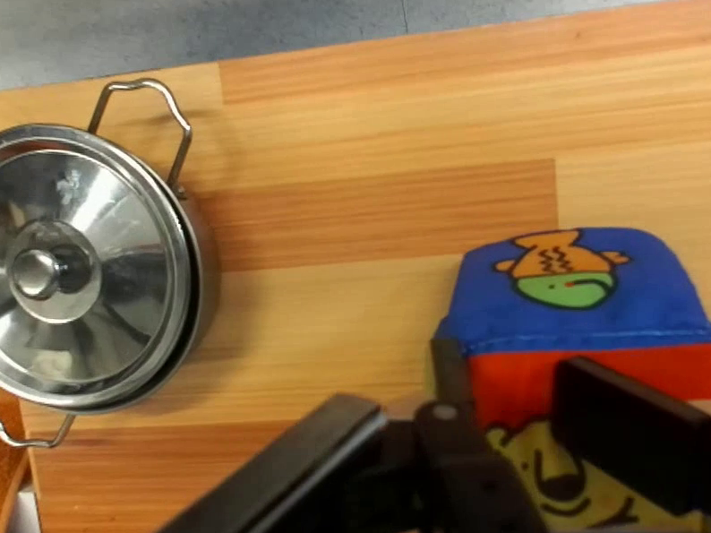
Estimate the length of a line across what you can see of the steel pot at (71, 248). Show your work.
Real size: about 10.3 cm
Edges: (23, 126), (144, 396)
Size in pixels = sqrt((144 - 23)^2 + (396 - 126)^2) = 296 px
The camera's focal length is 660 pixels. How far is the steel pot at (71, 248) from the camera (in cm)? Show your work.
Depth = focal length * real size / size in pixels = 660 * 10.3 / 296 = 23.0 cm
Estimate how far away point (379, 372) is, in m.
0.259
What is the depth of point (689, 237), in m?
0.231
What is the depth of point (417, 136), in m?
0.239
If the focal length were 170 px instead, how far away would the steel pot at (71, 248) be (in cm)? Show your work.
Depth = focal length * real size / size in pixels = 170 * 10.3 / 296 = 5.9 cm
